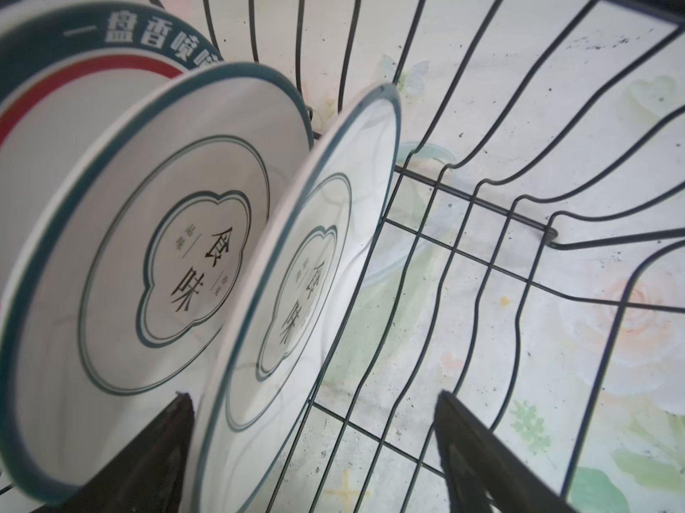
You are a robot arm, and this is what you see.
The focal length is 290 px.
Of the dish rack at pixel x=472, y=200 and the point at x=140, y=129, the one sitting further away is the dish rack at pixel x=472, y=200.
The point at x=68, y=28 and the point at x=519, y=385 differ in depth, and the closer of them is the point at x=68, y=28.
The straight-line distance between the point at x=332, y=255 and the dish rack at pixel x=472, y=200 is 13.9 centimeters.
